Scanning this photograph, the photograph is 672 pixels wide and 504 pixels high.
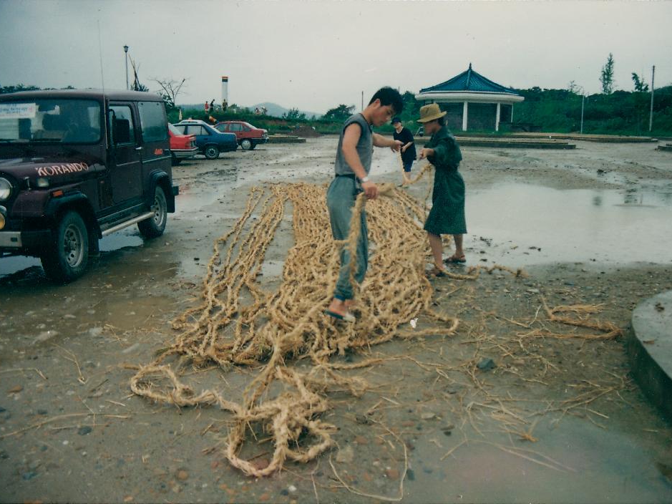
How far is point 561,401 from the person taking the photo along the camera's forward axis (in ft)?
11.8

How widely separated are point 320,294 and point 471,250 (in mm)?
3062

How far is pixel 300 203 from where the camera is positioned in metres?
11.0

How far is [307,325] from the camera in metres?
4.42

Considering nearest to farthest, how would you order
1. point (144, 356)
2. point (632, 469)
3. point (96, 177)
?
point (632, 469) < point (144, 356) < point (96, 177)

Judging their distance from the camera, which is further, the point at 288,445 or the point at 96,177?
the point at 96,177

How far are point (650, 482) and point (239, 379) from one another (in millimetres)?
2520

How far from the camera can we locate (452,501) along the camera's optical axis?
2670 mm

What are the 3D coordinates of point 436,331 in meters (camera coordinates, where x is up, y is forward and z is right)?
(-0.67, 4.64, 0.84)

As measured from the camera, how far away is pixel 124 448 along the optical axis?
3.08 m

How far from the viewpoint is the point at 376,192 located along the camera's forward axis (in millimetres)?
4230

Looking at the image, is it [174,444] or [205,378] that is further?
[205,378]

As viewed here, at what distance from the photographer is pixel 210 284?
5.89m

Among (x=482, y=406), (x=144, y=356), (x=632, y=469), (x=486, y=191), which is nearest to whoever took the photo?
(x=632, y=469)

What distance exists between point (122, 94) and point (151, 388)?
5.22 metres

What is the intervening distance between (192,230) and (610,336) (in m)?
6.70

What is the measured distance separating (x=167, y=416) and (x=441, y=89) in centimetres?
4784

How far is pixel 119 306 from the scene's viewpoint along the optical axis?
546 centimetres

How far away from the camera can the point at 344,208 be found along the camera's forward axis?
182 inches

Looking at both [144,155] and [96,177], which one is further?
[144,155]

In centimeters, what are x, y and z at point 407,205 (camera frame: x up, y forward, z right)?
(89, 1076, 139)

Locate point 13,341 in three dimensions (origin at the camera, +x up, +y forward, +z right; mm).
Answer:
(-745, 4611, -2678)

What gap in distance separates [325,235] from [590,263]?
11.4ft
